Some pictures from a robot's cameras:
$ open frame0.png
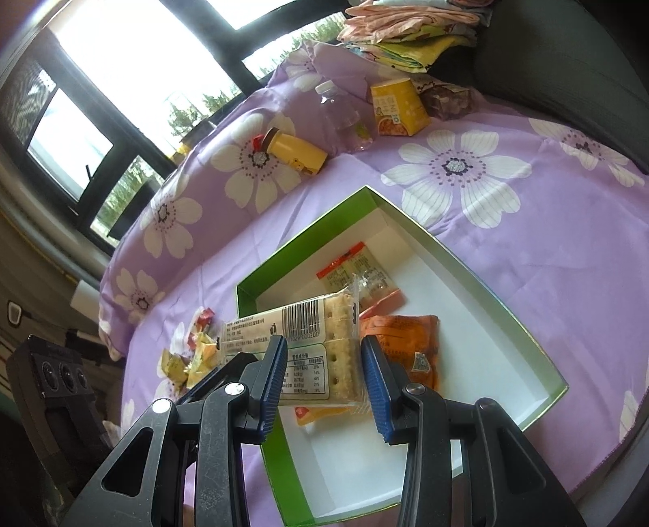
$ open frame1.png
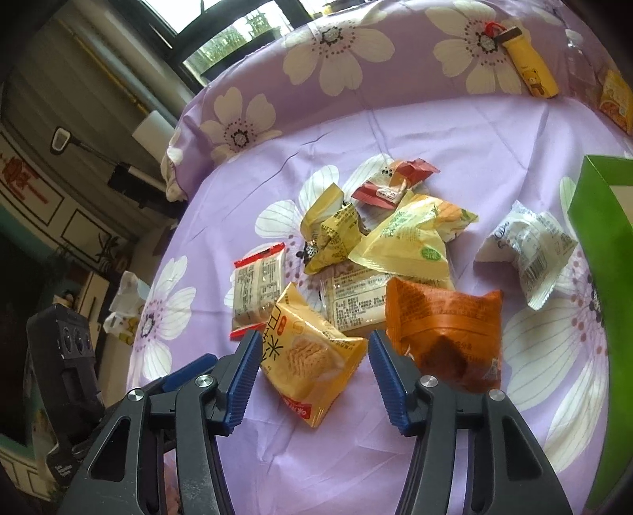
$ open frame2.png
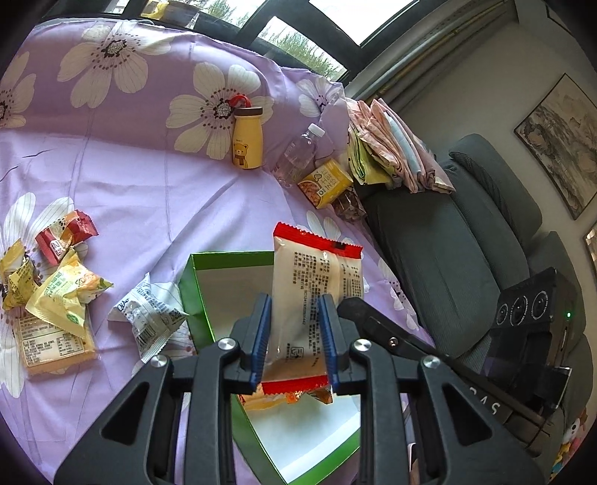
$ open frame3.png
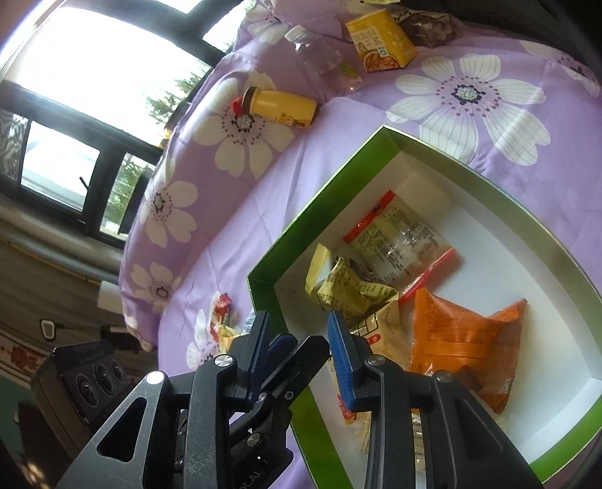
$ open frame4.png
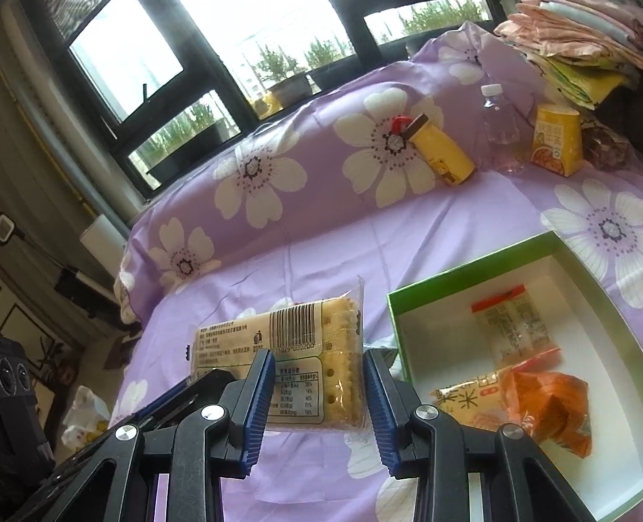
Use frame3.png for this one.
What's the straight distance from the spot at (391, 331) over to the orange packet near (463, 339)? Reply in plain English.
About 7 cm, straight-line.
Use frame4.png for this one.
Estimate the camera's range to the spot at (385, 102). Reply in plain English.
Somewhere near 52 cm.
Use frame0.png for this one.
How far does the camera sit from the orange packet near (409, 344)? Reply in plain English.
The camera is 17 cm from the orange packet near (409, 344).
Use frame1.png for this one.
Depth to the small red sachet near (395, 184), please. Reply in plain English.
Looks like 23 cm.
